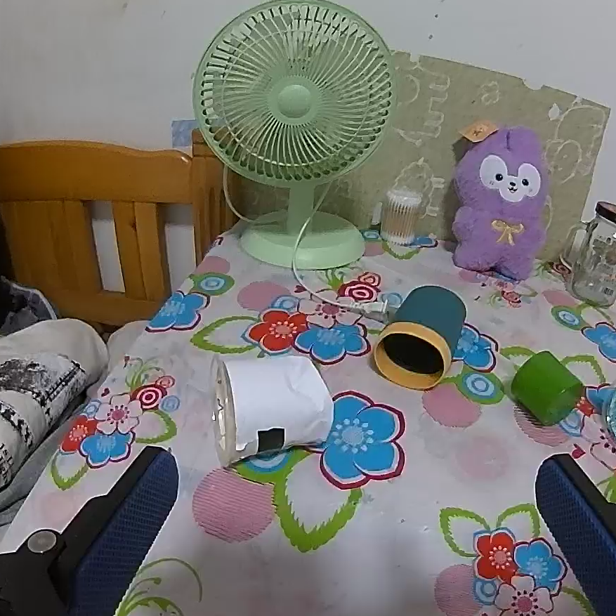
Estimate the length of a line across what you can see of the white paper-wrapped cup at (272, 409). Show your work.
Physical size ≈ 6.3 cm
Endpoints: (272, 357), (273, 452)
Size in the image = √((273 − 272)² + (452 − 357)²) = 95 px
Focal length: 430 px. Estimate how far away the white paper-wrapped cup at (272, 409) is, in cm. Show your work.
Depth = focal length × physical size / size in the image = 430 × 6.3 / 95 = 28.5 cm
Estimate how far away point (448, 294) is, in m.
0.419
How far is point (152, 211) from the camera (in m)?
0.652
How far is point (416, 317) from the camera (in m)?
0.369
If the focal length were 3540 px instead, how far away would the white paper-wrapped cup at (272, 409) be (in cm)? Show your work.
Depth = focal length × physical size / size in the image = 3540 × 6.3 / 95 = 234.8 cm
